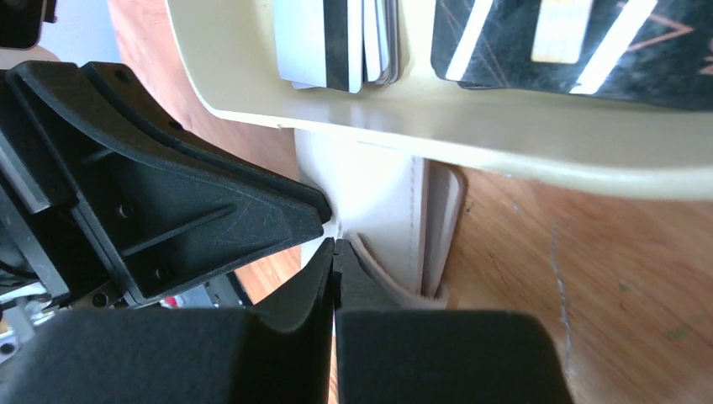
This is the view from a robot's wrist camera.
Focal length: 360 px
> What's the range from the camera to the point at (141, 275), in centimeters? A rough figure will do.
15 centimeters
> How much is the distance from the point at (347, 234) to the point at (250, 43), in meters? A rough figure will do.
0.09 meters
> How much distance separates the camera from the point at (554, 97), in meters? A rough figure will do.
0.07 meters
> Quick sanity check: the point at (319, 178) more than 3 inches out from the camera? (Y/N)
Y
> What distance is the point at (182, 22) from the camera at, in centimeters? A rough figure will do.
14 centimeters
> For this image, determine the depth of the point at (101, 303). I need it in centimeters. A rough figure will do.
14 centimeters
